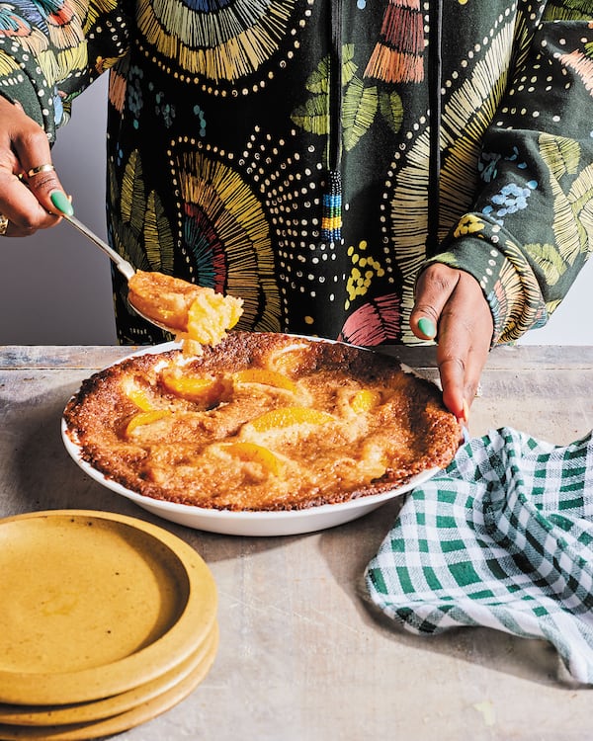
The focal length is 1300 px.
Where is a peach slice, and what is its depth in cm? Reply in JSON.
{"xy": [290, 418], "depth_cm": 85.5}
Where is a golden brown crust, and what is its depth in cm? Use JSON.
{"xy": [260, 424], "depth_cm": 84.7}
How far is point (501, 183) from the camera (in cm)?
97.7
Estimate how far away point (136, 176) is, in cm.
111.7
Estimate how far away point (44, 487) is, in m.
0.850
